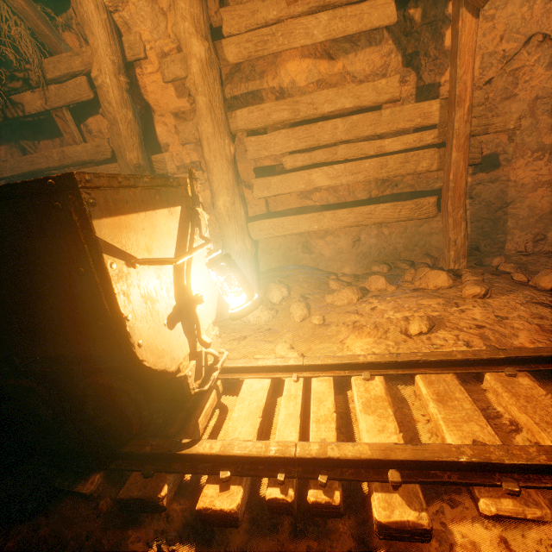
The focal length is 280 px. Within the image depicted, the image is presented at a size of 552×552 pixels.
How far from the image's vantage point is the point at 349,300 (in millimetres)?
3221

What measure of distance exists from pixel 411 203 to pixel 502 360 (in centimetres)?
212

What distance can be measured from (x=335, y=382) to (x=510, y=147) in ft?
12.2

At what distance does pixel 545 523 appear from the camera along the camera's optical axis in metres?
1.03

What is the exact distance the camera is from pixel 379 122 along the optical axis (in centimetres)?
314

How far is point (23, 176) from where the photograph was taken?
4012mm

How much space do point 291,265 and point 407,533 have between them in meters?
3.73

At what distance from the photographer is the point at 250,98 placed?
3.63 m

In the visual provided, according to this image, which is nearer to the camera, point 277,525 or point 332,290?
point 277,525

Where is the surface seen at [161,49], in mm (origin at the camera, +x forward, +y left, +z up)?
(3301, 1367, 2708)

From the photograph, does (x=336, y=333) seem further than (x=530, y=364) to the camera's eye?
Yes

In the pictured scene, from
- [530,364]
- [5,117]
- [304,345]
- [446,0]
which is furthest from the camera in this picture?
[5,117]

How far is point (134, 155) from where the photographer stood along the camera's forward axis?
3367mm

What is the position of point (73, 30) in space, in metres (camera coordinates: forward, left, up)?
(3.52, 2.58, 3.13)

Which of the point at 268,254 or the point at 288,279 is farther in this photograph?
the point at 268,254

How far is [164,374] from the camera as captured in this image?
146 cm

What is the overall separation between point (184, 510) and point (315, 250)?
3686 millimetres

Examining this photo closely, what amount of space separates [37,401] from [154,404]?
2.17ft

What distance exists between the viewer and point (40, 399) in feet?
5.04

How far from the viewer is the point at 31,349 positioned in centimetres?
121

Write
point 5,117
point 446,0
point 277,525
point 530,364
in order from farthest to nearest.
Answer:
1. point 5,117
2. point 446,0
3. point 530,364
4. point 277,525

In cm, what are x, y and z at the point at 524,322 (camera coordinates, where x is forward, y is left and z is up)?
(228, -205, -38)

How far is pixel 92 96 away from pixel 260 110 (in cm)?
218
